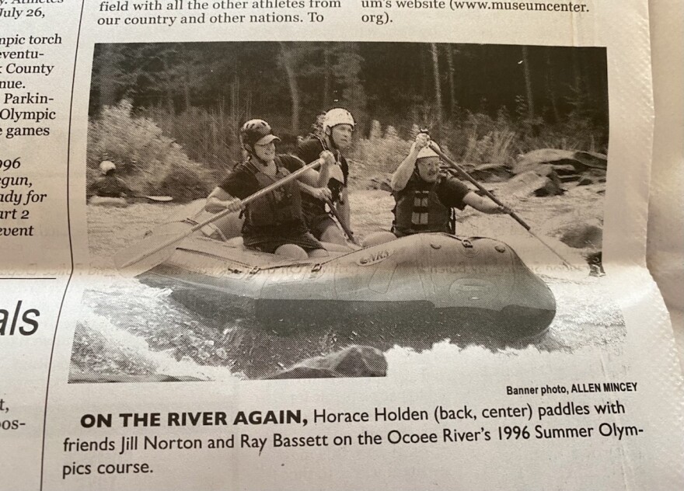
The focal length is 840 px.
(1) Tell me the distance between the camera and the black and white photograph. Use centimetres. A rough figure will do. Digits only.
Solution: 20
